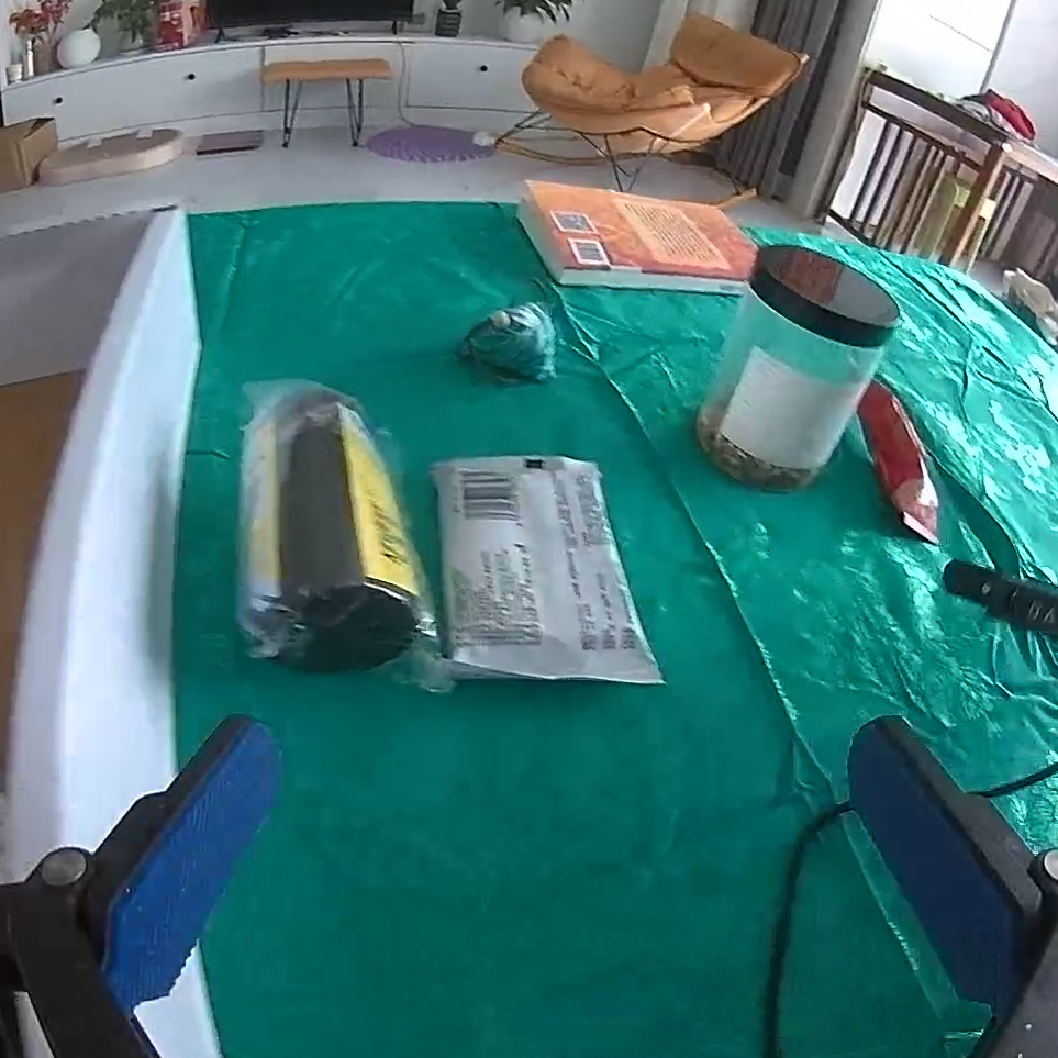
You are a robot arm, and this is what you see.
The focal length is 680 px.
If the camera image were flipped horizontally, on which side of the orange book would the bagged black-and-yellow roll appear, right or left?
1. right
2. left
1. right
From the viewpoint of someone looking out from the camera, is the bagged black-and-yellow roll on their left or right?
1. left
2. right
1. left
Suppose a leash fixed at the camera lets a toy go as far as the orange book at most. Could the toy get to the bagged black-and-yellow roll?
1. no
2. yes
2. yes
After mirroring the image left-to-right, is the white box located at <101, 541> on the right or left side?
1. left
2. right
2. right
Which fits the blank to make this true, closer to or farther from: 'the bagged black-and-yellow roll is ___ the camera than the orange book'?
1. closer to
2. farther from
1. closer to
